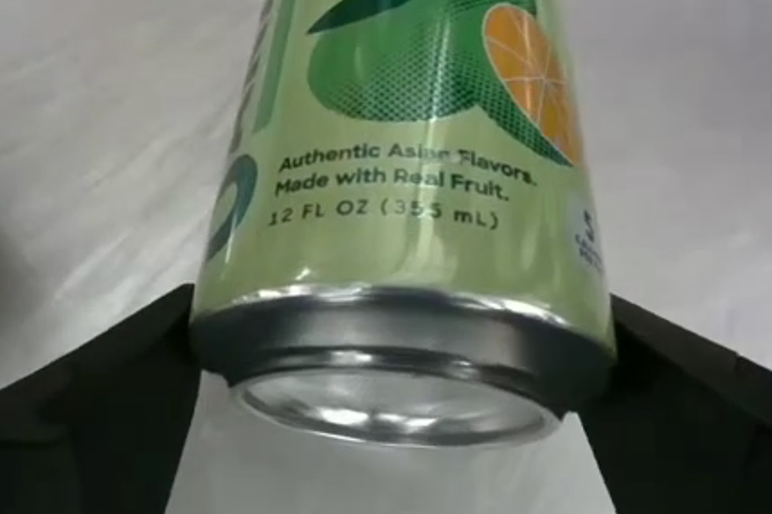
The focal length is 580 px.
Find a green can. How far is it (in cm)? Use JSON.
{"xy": [403, 326], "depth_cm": 6.4}
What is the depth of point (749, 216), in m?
0.17
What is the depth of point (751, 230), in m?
0.17
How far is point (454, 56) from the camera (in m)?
0.08
